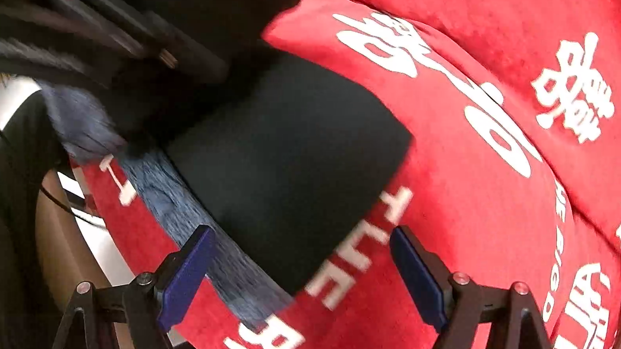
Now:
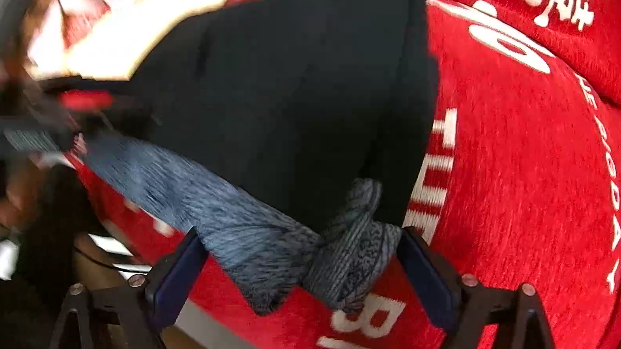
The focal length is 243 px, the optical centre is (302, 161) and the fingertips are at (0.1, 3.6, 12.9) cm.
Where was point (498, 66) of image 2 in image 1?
[477, 156]
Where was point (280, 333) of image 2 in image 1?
[196, 324]
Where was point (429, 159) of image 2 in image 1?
[365, 226]
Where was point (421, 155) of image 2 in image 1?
[357, 217]
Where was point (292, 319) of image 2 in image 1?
[208, 316]
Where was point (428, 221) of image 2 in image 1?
[345, 278]
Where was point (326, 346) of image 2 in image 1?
[229, 347]
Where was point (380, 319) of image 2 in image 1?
[279, 341]
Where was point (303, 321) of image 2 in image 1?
[216, 321]
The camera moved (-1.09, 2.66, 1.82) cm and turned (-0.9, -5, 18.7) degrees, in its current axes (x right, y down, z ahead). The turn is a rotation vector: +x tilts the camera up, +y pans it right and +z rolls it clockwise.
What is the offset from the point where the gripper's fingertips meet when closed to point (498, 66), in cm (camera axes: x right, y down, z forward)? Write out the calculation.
In image 1: (477, 156)
Lens distortion: too large to triangulate
Depth ~ 17.0 cm
Right of the camera ~ 19.7 cm
Down from the camera ~ -9.6 cm
From the fingertips = (right, down, depth) - fingertips = (19.7, -9.6, 17.0) - (0.1, 3.6, 12.9) = (19.6, -13.2, 4.1) cm
Between the fingers? no
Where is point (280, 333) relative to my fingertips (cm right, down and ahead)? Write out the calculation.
In image 1: (196, 324)
Lens distortion: too large to triangulate
Depth ~ 14.0 cm
Right of the camera ~ -1.6 cm
Down from the camera ~ 12.2 cm
From the fingertips = (right, down, depth) - fingertips = (-1.6, 12.2, 14.0) - (0.1, 3.6, 12.9) = (-1.7, 8.6, 1.1) cm
Between the fingers? no
